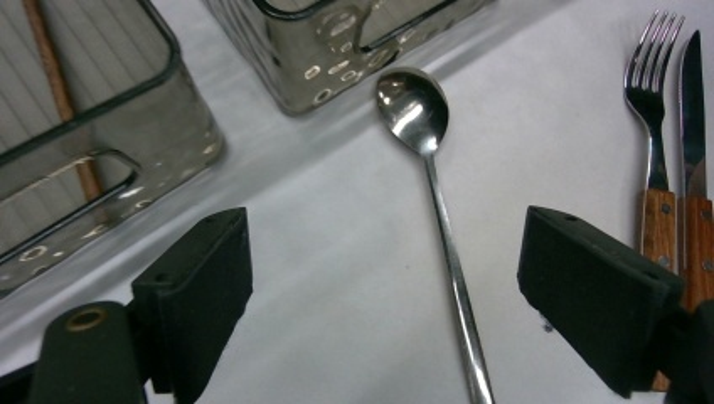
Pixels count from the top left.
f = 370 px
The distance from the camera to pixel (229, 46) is 7.4in.
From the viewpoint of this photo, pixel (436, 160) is 7.5in away.
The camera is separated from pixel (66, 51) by 7.0in.
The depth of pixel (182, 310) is 2.5in.
